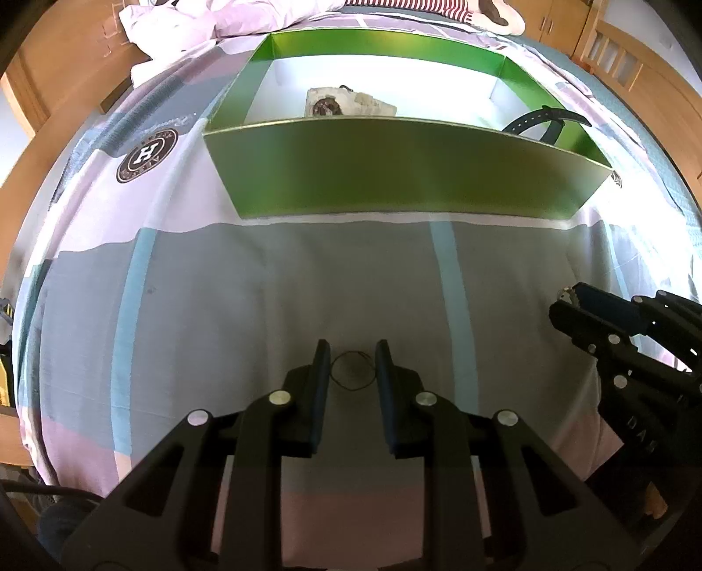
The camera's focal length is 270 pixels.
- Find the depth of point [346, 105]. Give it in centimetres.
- Its depth is about 17.0 cm.
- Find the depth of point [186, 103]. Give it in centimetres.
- Its depth is about 23.9 cm.
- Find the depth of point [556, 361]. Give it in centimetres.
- Its depth is about 13.1 cm.
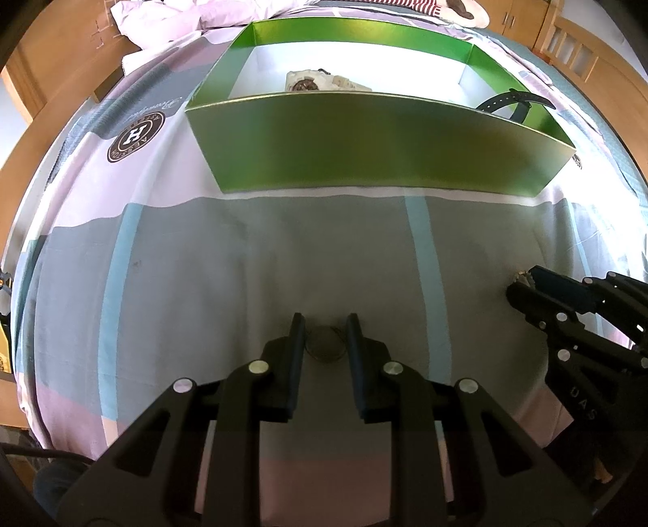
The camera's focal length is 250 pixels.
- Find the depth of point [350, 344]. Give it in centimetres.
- Its depth is about 10.0 cm.
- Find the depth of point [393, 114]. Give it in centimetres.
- Its depth is about 10.6 cm.
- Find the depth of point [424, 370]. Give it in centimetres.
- Its depth is about 11.6 cm.
